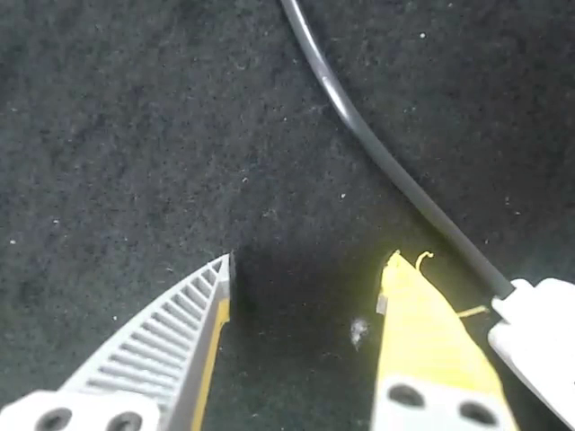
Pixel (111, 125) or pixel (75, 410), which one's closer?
pixel (75, 410)

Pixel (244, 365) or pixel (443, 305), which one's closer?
pixel (443, 305)

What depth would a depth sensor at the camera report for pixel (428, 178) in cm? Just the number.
11.9

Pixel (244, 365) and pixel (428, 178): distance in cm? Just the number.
7.9

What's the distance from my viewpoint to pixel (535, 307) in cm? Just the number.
10.8

